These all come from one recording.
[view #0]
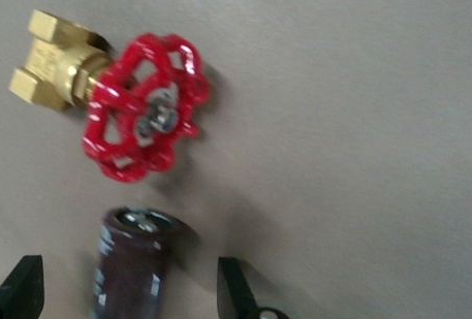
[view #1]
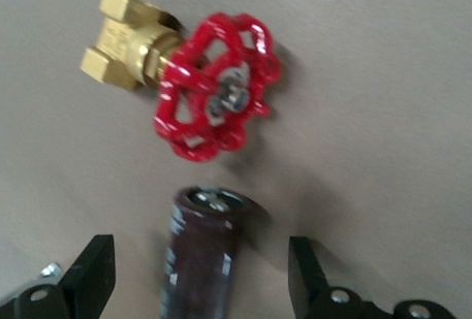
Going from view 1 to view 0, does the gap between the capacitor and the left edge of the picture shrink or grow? shrink
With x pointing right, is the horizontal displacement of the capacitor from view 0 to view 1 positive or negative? positive
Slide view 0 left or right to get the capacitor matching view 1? right
